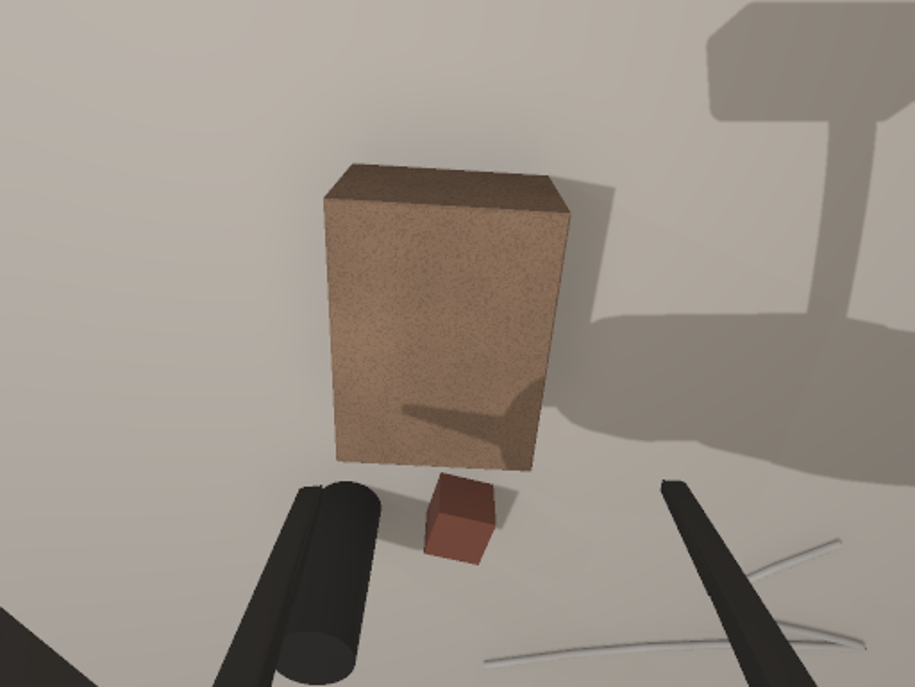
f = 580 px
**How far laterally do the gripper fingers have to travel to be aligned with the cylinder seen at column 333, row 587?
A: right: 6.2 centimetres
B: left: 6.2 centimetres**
B: left: 6.2 centimetres

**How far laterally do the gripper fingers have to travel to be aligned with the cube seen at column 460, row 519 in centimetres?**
Left: 0.8 centimetres

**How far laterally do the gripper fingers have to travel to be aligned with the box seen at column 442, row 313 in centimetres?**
Left: 1.5 centimetres

